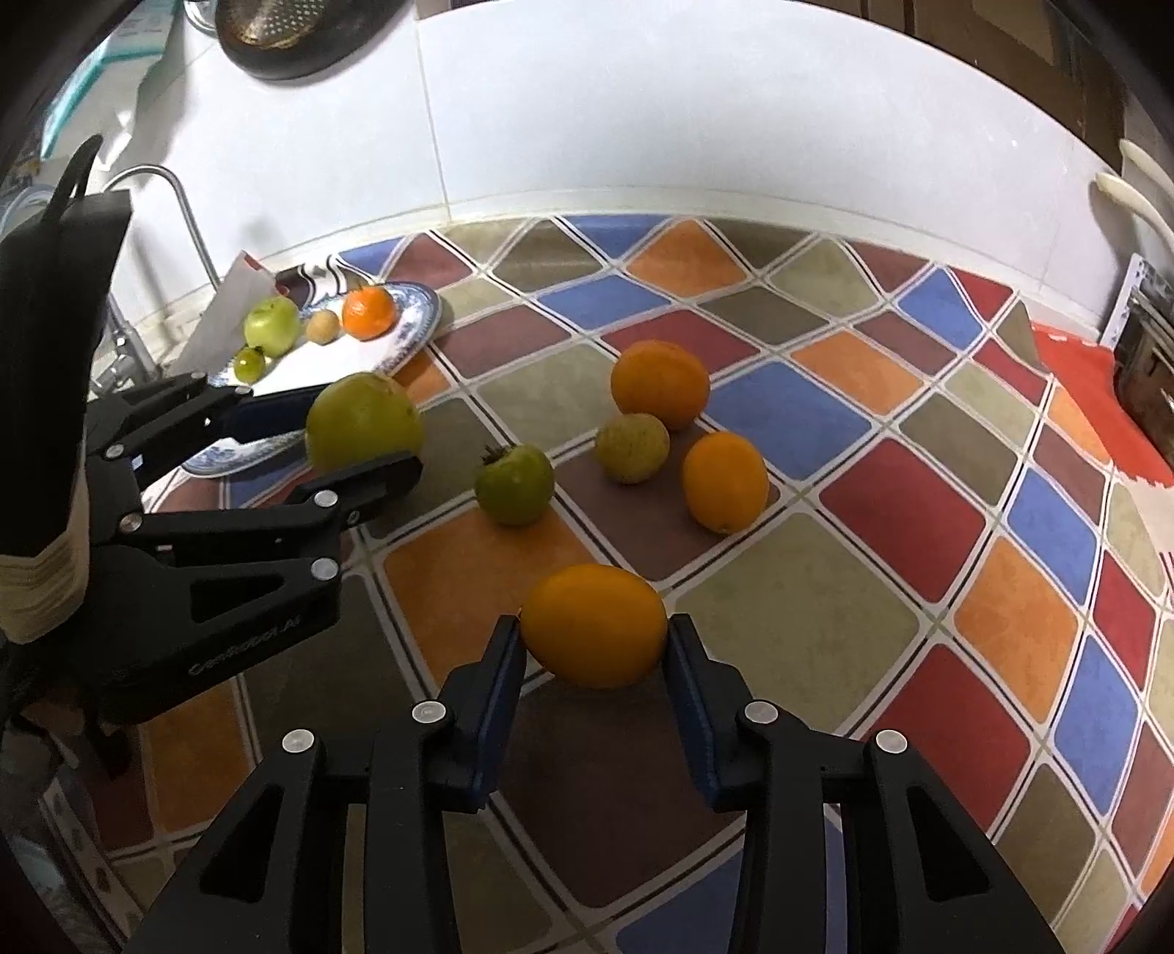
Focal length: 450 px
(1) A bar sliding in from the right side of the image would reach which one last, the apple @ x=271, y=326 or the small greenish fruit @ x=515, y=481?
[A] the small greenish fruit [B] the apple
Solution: B
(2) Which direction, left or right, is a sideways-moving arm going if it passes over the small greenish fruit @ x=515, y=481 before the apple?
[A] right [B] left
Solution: B
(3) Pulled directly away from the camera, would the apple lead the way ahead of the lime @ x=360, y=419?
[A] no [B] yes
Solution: B
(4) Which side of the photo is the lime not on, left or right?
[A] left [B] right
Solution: B
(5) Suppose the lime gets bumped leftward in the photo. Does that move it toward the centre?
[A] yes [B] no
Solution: B
